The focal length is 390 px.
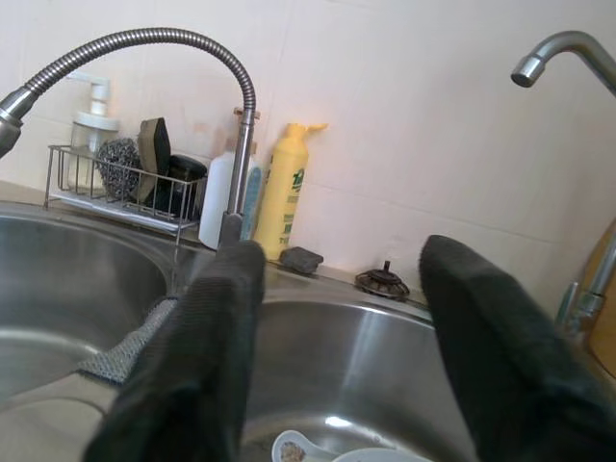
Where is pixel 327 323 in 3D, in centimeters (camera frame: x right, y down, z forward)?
(2.1, 11.5, 45.0)

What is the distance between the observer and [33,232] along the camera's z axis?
0.48 meters

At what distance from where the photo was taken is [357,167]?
526 millimetres

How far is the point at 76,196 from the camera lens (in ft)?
1.68

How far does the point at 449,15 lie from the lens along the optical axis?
480 millimetres

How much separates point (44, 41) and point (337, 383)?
60.3cm

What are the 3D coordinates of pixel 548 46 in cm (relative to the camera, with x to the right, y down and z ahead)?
(20.4, -15.2, 33.5)

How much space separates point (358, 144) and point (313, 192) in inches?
3.48

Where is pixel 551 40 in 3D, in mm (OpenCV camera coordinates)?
(209, -158, 338)

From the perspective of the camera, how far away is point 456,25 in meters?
0.48

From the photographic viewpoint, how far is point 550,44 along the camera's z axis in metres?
0.34

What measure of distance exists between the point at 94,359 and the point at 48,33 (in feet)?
1.66

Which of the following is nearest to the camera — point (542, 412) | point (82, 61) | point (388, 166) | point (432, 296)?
point (542, 412)

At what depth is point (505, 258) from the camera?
530mm

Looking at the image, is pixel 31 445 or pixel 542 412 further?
pixel 31 445

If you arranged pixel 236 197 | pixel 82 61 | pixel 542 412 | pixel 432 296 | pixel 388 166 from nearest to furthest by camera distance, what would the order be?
pixel 542 412 < pixel 432 296 < pixel 82 61 < pixel 236 197 < pixel 388 166

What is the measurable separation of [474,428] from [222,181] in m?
0.45

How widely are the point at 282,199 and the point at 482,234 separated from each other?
10.78 inches

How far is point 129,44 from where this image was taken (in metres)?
0.36

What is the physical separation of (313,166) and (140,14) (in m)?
0.31

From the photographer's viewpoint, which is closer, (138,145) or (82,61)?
(82,61)

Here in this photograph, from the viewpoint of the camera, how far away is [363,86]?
0.51 m
